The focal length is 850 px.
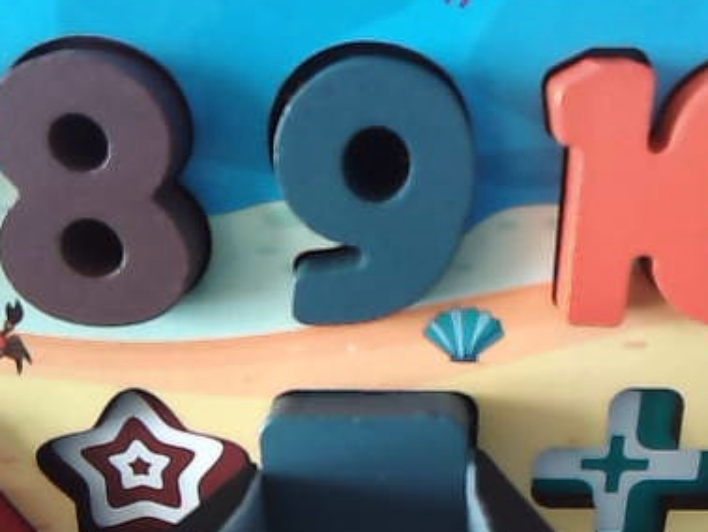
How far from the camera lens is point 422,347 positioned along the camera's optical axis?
0.444ft

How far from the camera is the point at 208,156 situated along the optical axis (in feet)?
0.419

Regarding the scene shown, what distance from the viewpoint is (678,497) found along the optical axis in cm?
14.5

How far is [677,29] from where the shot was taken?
4.61 inches

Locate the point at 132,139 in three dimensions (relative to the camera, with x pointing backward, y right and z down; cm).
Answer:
(-11.9, -3.0, -1.7)

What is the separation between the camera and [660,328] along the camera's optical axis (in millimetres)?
132

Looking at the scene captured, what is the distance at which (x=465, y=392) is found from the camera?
0.137 meters

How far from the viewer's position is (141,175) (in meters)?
0.121

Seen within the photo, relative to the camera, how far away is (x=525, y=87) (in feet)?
0.397

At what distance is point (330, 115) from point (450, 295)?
0.034m

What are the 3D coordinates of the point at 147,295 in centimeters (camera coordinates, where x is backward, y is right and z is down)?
(-12.7, -3.0, 0.4)

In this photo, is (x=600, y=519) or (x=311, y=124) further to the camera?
(x=600, y=519)

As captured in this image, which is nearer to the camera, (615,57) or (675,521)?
(615,57)

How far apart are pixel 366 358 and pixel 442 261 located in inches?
0.91

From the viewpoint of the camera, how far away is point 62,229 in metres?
0.124

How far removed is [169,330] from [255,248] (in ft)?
0.066

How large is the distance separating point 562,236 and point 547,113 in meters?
0.018

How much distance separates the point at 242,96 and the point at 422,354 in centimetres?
4.8

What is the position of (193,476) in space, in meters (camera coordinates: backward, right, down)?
(-0.151, -0.028, 0.037)

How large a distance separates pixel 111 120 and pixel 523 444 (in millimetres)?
81
